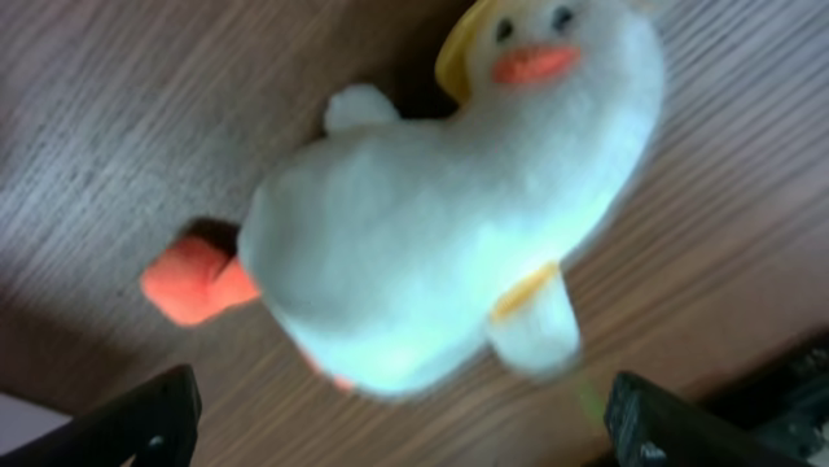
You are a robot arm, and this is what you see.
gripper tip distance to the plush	3.6 cm
